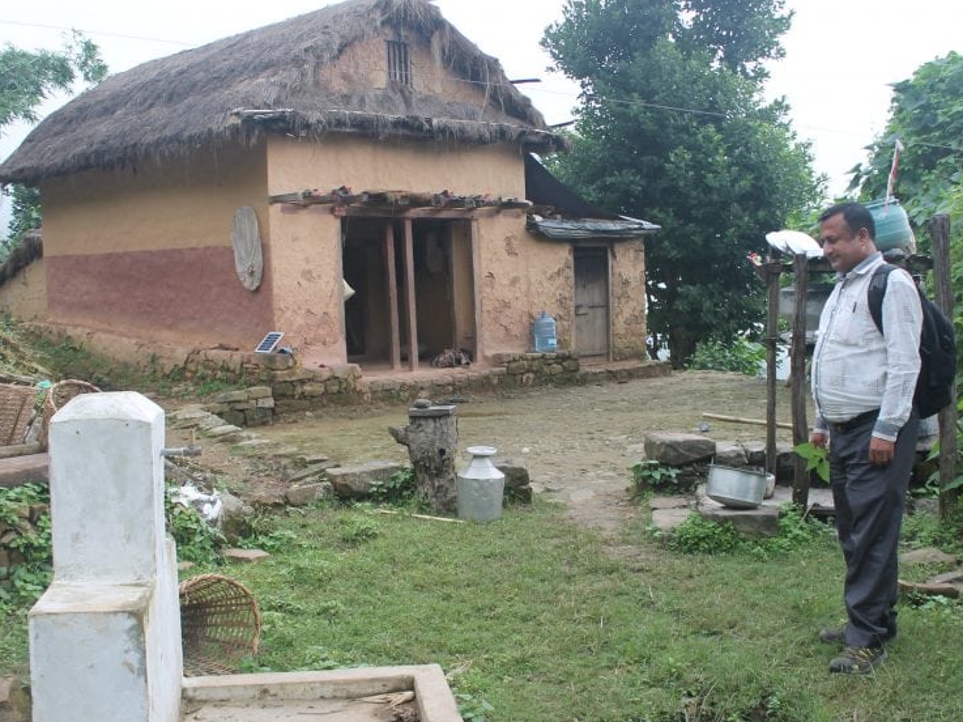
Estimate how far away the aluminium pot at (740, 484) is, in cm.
614.1
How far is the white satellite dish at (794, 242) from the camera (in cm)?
641.0
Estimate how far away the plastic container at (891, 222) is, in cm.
608.6
